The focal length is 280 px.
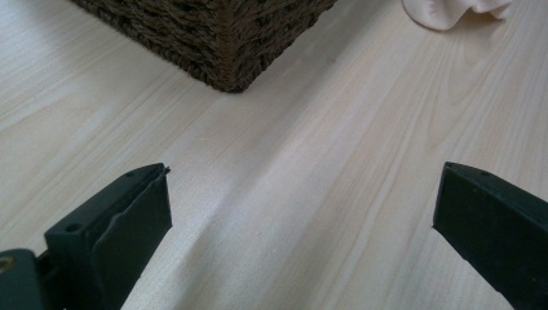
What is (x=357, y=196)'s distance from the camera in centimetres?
14.2

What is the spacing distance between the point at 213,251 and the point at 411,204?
10.0cm

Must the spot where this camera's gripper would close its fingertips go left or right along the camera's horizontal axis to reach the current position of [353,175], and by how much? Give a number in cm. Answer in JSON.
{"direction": "right", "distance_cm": 3.2}

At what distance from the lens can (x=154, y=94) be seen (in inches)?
6.30

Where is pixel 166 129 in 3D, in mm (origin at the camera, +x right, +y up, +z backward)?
(-58, 14, -150)

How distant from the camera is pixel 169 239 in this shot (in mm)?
125

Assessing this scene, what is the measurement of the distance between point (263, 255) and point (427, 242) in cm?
7.9

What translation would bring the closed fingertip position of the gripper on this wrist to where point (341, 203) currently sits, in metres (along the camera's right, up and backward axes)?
(0.024, -0.017, -0.027)

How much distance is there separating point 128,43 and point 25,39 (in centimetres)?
6.0

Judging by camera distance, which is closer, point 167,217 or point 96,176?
point 167,217

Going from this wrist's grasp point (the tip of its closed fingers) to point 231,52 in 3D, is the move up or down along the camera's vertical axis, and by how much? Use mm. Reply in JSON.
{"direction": "up", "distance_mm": 58}

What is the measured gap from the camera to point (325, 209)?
0.14 m

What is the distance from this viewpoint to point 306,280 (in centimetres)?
12.2

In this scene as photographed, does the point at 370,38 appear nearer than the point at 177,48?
No

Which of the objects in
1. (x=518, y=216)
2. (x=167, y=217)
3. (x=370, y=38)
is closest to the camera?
(x=518, y=216)

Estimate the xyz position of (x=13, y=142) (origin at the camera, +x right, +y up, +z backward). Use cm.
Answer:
(-13.0, 0.6, -13.9)

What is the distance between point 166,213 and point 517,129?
0.21 meters

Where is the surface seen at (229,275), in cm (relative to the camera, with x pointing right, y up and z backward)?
(-1.9, -5.2, -12.1)

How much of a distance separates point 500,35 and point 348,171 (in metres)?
0.18

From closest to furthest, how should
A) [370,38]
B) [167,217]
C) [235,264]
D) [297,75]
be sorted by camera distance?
[167,217]
[235,264]
[297,75]
[370,38]

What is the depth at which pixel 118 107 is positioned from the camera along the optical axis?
0.15m

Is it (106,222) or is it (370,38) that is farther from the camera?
(370,38)

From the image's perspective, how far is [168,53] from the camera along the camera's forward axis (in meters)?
0.17

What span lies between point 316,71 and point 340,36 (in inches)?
1.57

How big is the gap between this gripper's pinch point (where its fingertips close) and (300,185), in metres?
0.03

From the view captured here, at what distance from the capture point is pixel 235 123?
15.6 centimetres

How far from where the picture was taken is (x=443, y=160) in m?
0.16
